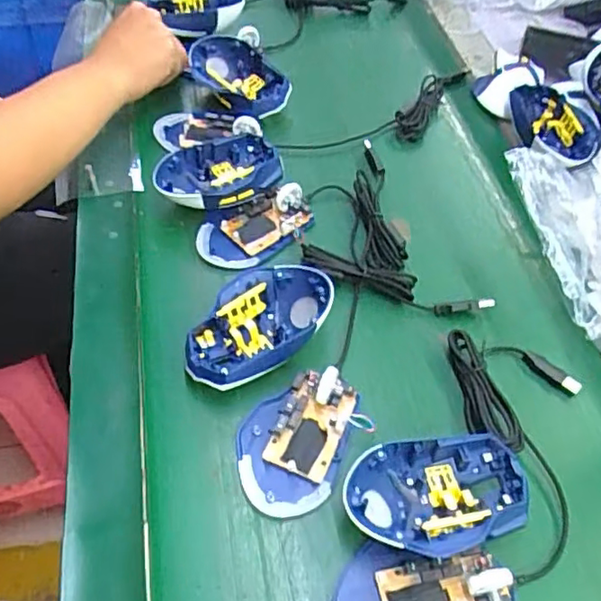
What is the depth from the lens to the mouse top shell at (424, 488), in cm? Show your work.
Edge pixels: (342, 503), (528, 487)
Physical size across the line of sight: about 12.0 cm
Size in the image = sqrt((528 - 342)^2 + (503 - 487)^2) = 187 px
Focal length: about 600 px
Depth = focal length * physical size / size in the image = 600 * 12.0 / 187 = 38.5 cm
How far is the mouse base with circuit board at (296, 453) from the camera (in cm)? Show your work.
Edge pixels: (299, 374), (299, 516)
Physical size across the line of sight: about 10.0 cm
Size in the image = 516 - 374 = 142 px
Depth = focal length * physical size / size in the image = 600 * 10.0 / 142 = 42.3 cm
